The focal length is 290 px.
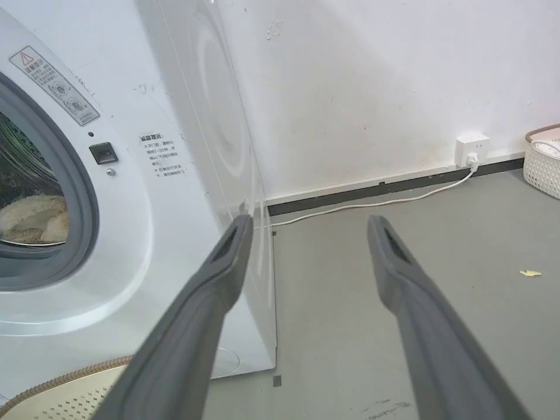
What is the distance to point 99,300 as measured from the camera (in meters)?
0.462

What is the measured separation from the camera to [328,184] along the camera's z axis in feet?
3.384

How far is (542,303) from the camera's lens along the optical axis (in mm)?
565

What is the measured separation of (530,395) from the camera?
17.03 inches

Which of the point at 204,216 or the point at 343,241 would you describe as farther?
the point at 343,241

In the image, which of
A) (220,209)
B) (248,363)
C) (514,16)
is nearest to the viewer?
(220,209)

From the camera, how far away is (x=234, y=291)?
0.097 m

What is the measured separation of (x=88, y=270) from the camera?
17.16 inches

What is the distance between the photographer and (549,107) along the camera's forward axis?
0.869 meters

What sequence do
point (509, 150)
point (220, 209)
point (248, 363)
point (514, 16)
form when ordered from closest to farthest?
point (220, 209), point (248, 363), point (514, 16), point (509, 150)

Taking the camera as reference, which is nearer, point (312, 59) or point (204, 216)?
point (204, 216)

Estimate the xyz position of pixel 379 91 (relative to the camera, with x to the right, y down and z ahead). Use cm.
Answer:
(30.5, -36.1, 88.0)

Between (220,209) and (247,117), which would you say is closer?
(220,209)

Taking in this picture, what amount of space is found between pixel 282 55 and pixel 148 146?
66.1cm

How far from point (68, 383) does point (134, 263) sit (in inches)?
11.11

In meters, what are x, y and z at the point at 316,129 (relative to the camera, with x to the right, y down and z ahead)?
(0.121, -0.261, 0.942)

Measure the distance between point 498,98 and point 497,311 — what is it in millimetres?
683

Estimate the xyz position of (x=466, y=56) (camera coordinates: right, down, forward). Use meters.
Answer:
(0.549, -0.451, 0.821)

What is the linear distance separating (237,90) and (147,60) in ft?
1.912

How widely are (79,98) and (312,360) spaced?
0.580 meters

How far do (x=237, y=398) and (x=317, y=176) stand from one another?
0.713m

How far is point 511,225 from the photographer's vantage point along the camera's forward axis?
77.7cm

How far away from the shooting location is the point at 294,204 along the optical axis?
1066mm
